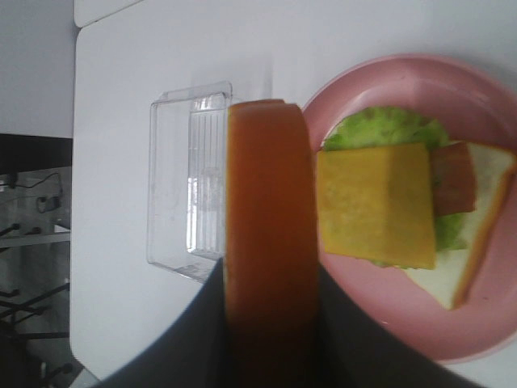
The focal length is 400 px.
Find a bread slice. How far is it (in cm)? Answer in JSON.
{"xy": [447, 282], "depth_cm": 25.8}
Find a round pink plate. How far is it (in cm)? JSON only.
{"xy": [439, 86], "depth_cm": 27.9}
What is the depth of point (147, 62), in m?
0.561
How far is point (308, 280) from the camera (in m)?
0.083
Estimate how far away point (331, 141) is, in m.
0.318
